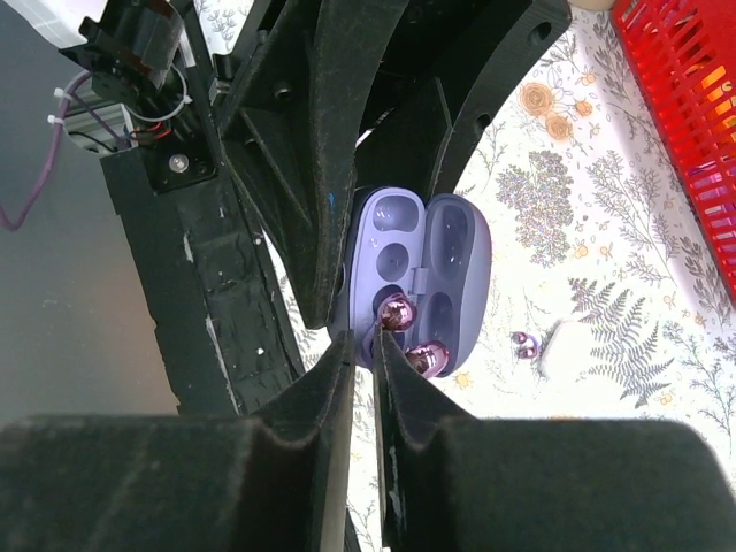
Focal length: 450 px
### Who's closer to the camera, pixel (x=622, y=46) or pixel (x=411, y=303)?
Closer: pixel (x=411, y=303)

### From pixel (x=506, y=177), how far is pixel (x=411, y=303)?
Estimated: 38.9 cm.

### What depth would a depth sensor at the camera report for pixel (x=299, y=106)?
I'd say 14.2 cm.

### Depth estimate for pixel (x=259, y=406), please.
Roughly 8.4 cm from the viewpoint.

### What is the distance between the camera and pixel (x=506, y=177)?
Close to 49.6 cm.

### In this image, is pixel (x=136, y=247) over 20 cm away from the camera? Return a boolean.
true

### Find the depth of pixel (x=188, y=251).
Approximately 46.6 cm.

